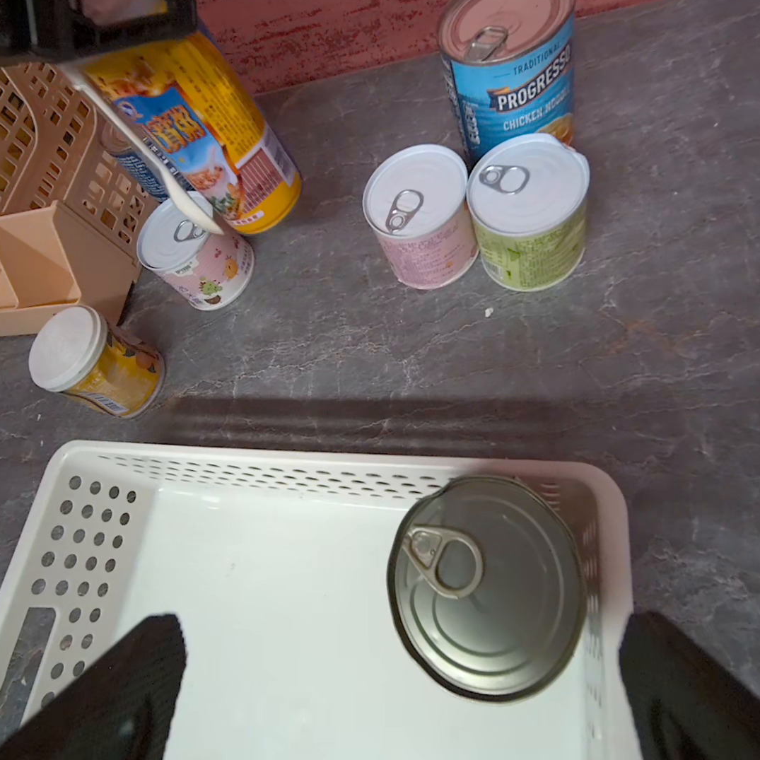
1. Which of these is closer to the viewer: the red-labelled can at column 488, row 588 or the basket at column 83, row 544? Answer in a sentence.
Between the red-labelled can at column 488, row 588 and the basket at column 83, row 544, the one more in the foreground is the red-labelled can.
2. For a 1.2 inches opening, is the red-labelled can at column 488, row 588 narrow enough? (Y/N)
N
